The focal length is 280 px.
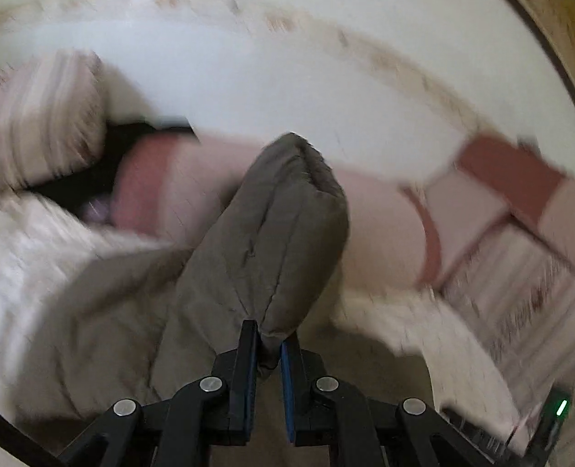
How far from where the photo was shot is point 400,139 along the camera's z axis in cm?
80.7

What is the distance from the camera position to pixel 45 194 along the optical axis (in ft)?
1.341

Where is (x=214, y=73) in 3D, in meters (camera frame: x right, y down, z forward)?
(-0.176, -0.410, 0.616)

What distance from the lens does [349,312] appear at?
56.6cm

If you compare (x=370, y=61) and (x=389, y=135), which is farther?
(x=389, y=135)

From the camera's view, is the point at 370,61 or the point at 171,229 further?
the point at 370,61

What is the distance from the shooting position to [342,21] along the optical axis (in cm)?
59.5

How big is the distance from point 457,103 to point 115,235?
3.470 ft

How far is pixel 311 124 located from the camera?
2.419ft

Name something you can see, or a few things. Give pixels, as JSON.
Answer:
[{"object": "grey jacket", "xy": [272, 234]}]

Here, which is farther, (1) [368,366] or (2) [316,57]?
(2) [316,57]

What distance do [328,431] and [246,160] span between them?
1.860 ft

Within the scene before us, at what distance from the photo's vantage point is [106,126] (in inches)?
20.78

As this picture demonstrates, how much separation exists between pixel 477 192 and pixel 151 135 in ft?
3.068

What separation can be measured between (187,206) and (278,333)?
1.396ft

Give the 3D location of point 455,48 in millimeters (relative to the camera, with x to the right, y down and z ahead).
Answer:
(562, -624, 659)

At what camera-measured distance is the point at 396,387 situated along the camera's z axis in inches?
14.10

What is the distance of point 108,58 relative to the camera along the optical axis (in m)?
0.517
